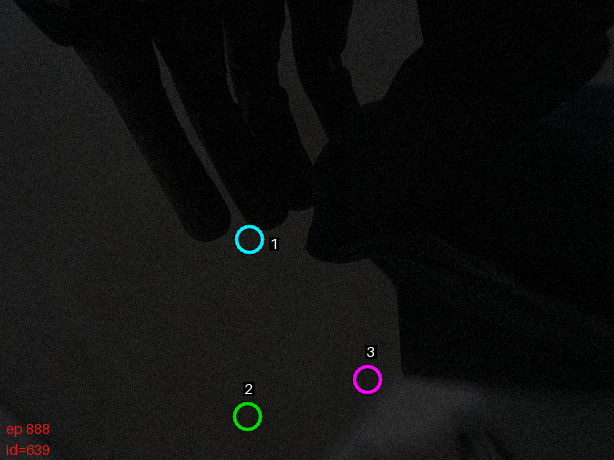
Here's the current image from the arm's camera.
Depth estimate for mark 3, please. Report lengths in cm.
Roughly 57.6 cm
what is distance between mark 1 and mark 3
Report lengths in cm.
Roughly 28.1 cm
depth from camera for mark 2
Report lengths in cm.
Roughly 55.3 cm
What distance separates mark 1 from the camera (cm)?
Roughly 57.9 cm
